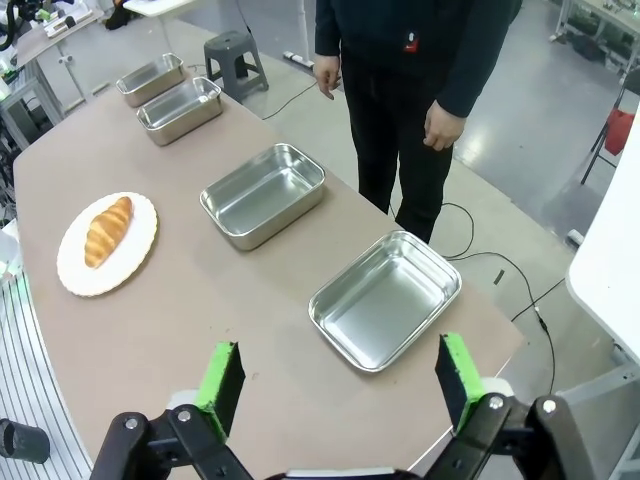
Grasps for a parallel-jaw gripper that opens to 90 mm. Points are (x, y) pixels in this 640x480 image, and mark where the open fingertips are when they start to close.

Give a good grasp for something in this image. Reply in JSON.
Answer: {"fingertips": [[420, 313], [443, 331]]}

